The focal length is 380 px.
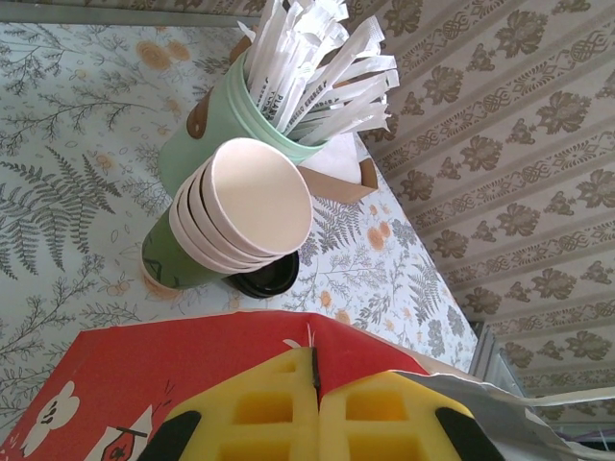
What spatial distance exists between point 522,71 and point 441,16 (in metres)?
0.161

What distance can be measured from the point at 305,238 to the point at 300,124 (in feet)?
0.406

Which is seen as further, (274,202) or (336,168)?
(336,168)

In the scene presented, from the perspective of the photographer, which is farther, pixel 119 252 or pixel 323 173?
pixel 323 173

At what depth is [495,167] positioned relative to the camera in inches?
26.38

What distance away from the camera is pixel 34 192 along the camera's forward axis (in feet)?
0.992

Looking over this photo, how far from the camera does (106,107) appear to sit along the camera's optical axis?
14.69 inches

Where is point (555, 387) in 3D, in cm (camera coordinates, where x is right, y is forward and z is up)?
(51.3, 77.5, -32.8)

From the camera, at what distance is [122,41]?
0.415 meters

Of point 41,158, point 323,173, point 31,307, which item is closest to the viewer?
point 31,307

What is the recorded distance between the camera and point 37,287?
0.281 meters

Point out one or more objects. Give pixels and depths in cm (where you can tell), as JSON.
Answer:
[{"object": "red bag", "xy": [144, 384]}, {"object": "white stirrer wrapper", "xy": [281, 101], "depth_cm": 28.4}]

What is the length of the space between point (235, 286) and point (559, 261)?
1.977ft

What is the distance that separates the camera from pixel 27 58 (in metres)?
0.337

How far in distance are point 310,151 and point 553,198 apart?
0.527 meters

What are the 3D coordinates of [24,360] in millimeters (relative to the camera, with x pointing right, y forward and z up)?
(-202, 261, -91)

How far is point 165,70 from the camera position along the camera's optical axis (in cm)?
44.3

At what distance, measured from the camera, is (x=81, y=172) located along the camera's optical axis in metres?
0.334
